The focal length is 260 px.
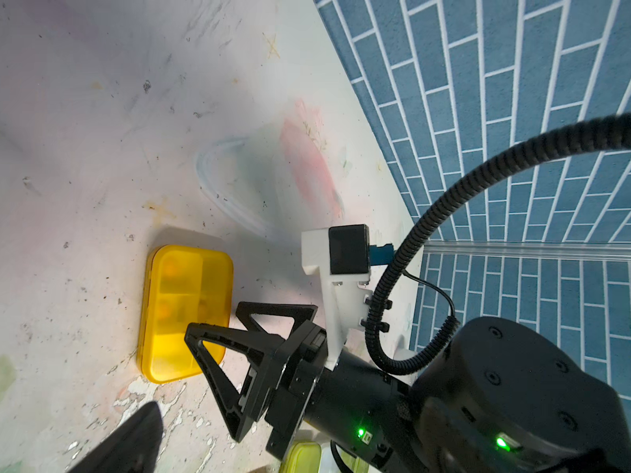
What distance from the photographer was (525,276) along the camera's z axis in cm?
82.2

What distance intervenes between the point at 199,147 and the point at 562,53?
485 mm

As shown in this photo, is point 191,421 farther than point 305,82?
No

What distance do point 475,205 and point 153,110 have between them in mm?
762

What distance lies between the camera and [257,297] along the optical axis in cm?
28.8

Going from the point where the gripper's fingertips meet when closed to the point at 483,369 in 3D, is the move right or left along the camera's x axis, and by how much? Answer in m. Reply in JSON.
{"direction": "right", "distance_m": 0.081}

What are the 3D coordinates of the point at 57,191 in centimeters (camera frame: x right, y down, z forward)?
(-15.8, -2.6, 14.9)

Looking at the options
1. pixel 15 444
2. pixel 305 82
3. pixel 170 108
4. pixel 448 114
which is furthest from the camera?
pixel 448 114

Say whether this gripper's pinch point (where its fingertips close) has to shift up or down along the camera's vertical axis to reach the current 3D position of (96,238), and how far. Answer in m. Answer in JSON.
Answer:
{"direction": "up", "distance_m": 0.055}

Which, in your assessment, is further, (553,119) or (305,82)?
(553,119)

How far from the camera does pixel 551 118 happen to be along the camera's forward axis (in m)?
0.483

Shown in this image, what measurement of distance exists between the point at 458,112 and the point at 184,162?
1.597ft

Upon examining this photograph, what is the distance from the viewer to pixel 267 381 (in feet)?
0.496

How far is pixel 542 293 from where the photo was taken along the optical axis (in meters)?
0.789

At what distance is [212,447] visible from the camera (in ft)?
0.792

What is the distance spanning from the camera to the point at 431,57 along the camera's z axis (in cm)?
43.8

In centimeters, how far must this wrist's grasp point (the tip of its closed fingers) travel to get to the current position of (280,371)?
6.7

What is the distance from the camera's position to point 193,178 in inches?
8.85

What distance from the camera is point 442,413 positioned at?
83 mm

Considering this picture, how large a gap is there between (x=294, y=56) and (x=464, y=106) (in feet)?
1.059

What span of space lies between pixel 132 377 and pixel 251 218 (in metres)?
0.167

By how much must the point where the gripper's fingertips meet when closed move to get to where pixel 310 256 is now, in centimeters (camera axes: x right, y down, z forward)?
(0.5, -4.5, 6.1)

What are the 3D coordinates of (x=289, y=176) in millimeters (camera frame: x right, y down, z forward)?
(-35, -69, 333)

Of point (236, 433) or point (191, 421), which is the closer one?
point (236, 433)

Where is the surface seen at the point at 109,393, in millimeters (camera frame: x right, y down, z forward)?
(-148, 105, 169)

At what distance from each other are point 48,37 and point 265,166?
0.182m

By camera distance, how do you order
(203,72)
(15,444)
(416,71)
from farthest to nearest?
(416,71)
(203,72)
(15,444)
